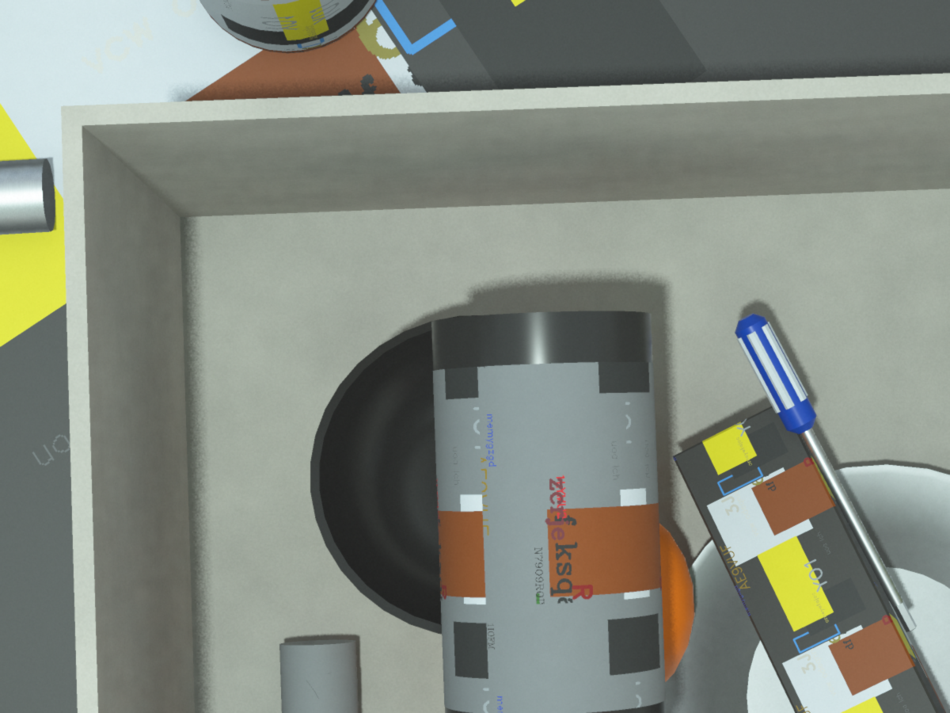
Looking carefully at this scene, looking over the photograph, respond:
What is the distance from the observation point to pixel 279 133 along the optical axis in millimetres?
676

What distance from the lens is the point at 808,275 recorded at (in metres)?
0.864

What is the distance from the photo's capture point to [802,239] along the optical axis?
865mm

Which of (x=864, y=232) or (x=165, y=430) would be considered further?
(x=864, y=232)

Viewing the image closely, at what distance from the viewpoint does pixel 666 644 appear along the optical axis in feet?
2.582

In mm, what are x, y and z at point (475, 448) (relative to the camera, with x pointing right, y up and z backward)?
(0, -27, -690)

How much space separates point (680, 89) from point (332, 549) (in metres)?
0.200

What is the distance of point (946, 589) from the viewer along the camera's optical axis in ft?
2.801

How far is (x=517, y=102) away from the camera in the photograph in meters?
0.649

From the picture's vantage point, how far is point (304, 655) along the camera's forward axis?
83.0cm

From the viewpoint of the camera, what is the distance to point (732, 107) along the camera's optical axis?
660 millimetres

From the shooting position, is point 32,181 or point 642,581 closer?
point 642,581

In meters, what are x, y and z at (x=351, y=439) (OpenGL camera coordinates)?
(-0.041, -0.027, -0.780)

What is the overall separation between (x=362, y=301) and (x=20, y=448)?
0.449ft

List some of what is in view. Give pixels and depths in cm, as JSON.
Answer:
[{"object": "screwdriver", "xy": [801, 423], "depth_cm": 78.9}]

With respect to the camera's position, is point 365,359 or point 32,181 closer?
point 365,359

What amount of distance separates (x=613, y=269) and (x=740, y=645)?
0.144 m

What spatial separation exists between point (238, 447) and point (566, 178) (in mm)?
163
